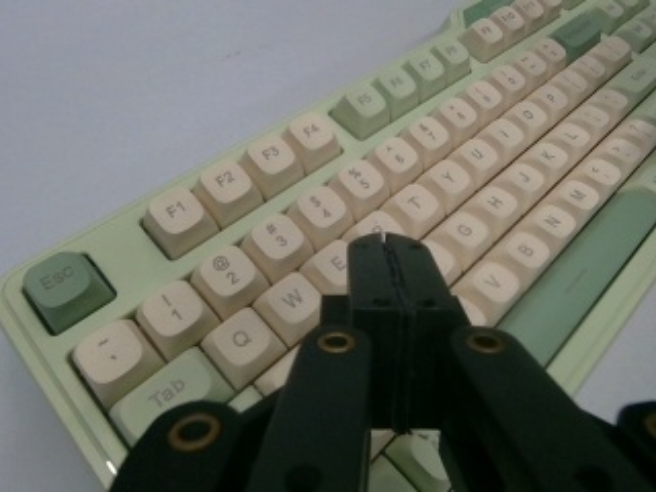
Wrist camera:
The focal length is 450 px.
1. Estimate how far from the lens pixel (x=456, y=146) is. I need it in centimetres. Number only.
17.9
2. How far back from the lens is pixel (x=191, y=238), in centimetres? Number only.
14.1
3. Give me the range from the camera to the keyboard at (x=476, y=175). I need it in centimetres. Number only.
17.0
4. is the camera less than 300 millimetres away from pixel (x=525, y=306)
Yes
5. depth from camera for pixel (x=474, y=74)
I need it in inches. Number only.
8.1
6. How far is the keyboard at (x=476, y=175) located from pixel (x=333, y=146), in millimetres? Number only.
56
